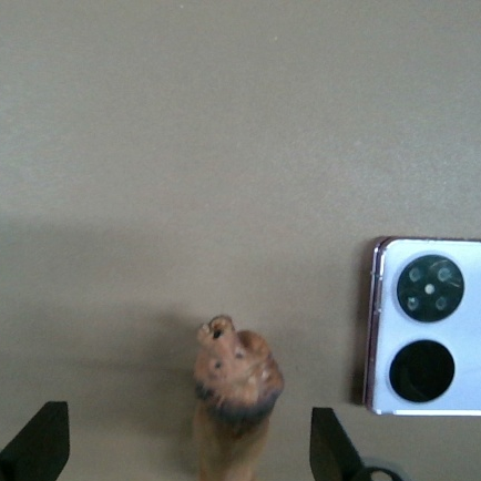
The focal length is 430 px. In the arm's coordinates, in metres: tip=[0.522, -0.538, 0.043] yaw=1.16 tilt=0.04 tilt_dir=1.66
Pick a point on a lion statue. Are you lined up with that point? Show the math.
Lion statue: pixel (232, 428)
Spot straight below the gripper: (190, 424)
Offset right in the image: about 0.015 m
Offset up in the image: about 0.009 m
Image right, in the arm's axes = (cos(yaw), sin(yaw)) = (cos(1.16), sin(1.16)) = (0.399, 0.917)
Image up, in the arm's axes = (-sin(yaw), cos(yaw)) = (-0.917, 0.399)
Move = offset right * image right + offset up * image up = 0.015 * (0.399, 0.917) + 0.009 * (-0.917, 0.399) = (-0.002, 0.017) m
Target = tip + move = (0.522, -0.538) + (-0.002, 0.017) = (0.520, -0.521) m
Length of the move = sqrt((-0.002)^2 + 0.017^2) = 0.017 m
Lined up (within 0.02 m)? 0.017 < 0.02, so yes
